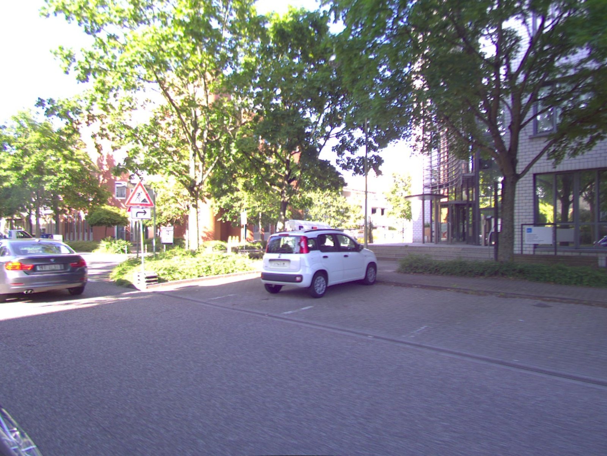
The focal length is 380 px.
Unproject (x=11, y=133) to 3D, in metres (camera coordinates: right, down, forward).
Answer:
(-20.21, -6.34, 25.87)

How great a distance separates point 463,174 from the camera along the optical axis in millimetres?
18856

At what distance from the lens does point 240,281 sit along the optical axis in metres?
11.6

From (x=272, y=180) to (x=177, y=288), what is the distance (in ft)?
27.1

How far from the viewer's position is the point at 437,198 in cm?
2076

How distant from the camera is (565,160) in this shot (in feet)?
47.2

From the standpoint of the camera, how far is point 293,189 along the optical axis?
16006mm

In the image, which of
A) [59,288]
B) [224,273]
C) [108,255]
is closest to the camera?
[59,288]

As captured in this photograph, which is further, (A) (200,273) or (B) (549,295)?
(A) (200,273)

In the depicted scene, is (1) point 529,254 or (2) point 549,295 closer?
(2) point 549,295

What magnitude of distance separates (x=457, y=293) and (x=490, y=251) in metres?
7.48

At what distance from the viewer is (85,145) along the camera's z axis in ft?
135

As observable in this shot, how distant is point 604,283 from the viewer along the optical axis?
889cm

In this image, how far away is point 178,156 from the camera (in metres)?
19.5

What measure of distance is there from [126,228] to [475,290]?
43067 millimetres

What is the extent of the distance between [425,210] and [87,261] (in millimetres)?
22220

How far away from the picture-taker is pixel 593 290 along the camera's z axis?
27.2 feet

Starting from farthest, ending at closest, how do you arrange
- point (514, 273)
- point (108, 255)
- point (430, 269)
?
point (108, 255), point (430, 269), point (514, 273)

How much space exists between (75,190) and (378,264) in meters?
28.5

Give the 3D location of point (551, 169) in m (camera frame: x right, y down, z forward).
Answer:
(9.57, -2.19, 14.75)

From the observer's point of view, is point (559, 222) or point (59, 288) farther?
point (559, 222)

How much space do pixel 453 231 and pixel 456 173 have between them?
10.2 feet

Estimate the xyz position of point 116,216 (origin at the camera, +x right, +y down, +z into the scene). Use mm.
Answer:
(-19624, -1151, 39473)
